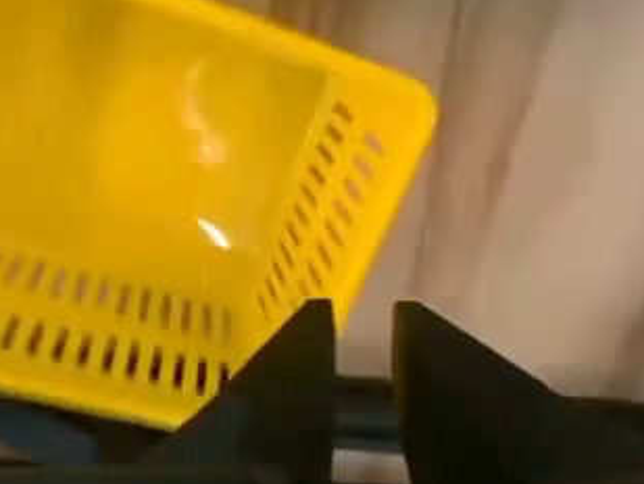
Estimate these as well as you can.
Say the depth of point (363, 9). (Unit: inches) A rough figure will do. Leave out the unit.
9
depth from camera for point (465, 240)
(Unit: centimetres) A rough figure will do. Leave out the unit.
30
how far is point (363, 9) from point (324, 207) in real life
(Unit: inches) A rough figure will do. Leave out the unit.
3
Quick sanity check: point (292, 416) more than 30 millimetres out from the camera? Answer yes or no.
Yes
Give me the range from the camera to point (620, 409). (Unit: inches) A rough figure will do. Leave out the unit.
12
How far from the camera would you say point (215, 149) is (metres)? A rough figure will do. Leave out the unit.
0.25
